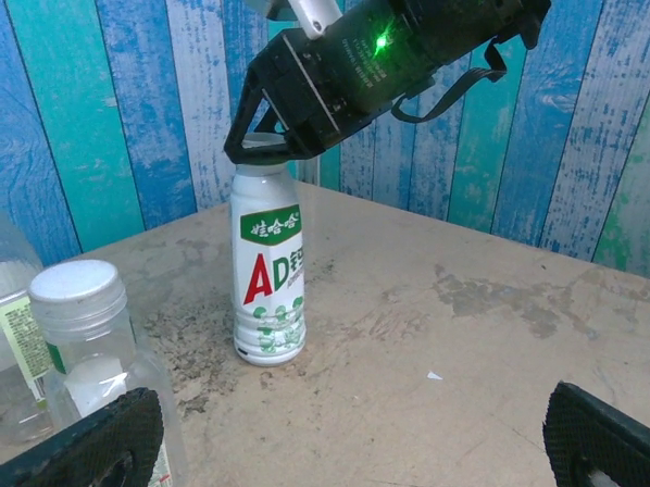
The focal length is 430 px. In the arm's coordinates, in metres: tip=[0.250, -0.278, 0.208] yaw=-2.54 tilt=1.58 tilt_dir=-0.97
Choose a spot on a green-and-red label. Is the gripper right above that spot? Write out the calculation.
Green-and-red label: pixel (269, 272)
Where the gripper would land: below the image
Gap right in the image ≈ -0.063 m
Gap up in the image ≈ 0.226 m
Image right, in the arm's axes = (cos(yaw), sin(yaw)) = (cos(-2.54), sin(-2.54)) = (-0.824, -0.566)
Image up, in the arm's axes = (-sin(yaw), cos(yaw)) = (0.566, -0.824)
Move = gap right × image right + gap up × image up = -0.063 × (-0.824, -0.566) + 0.226 × (0.566, -0.824) = (0.180, -0.151) m
Target = tip + move = (0.250, -0.278) + (0.180, -0.151) = (0.430, -0.429) m
Length of the move = √(0.180² + (-0.151)²) = 0.235 m
Lined up (within 0.02 m)? 0.235 ≥ 0.02, so no
